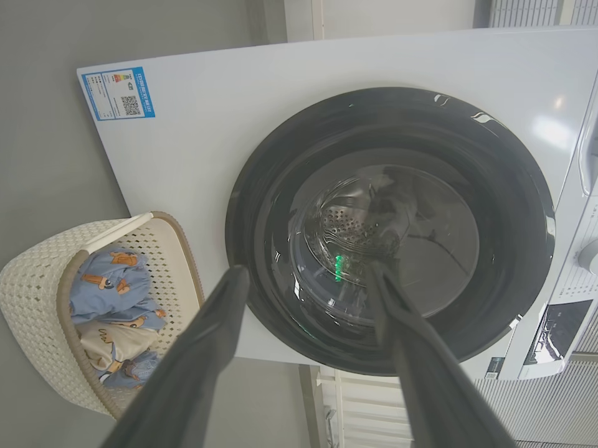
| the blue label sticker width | 0.067 m. |
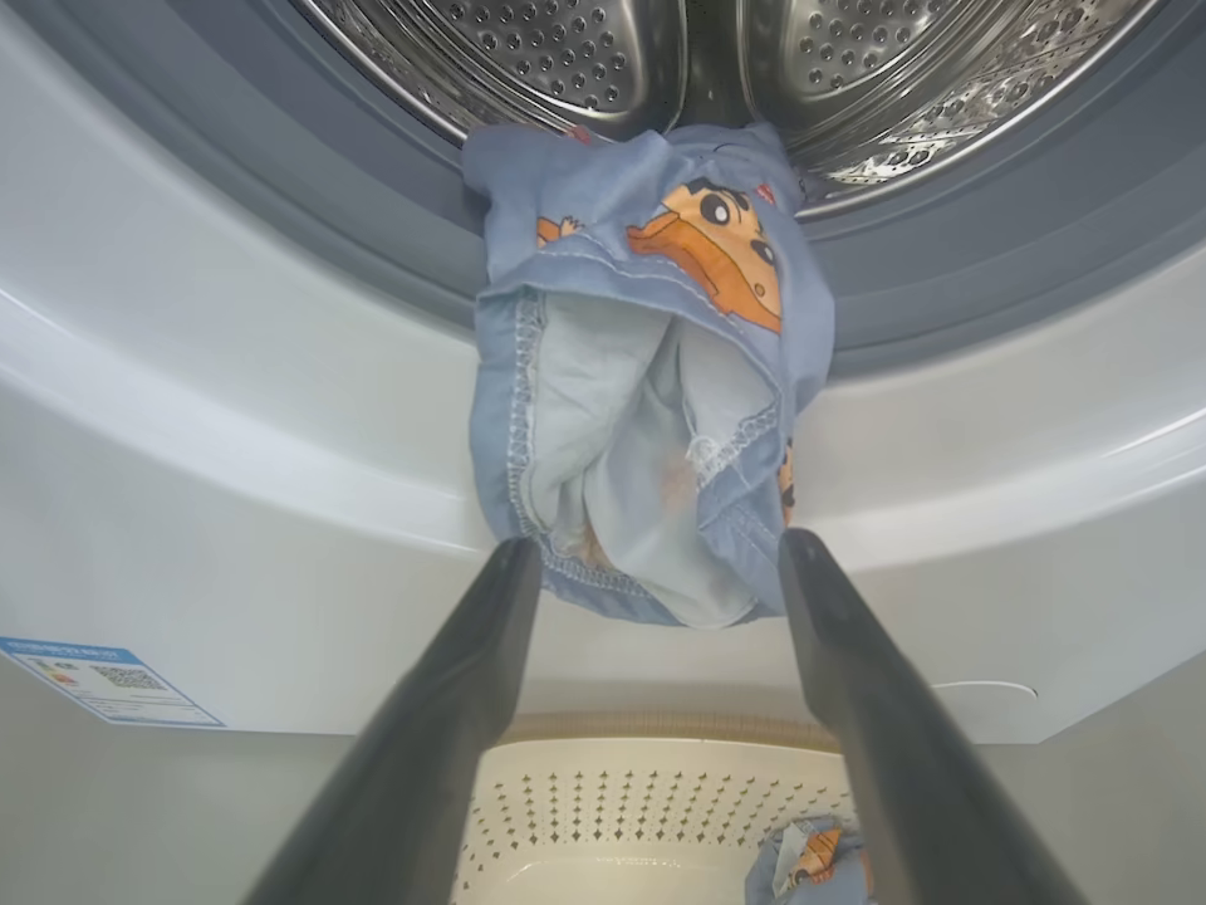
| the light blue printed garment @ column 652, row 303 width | 0.094 m. |
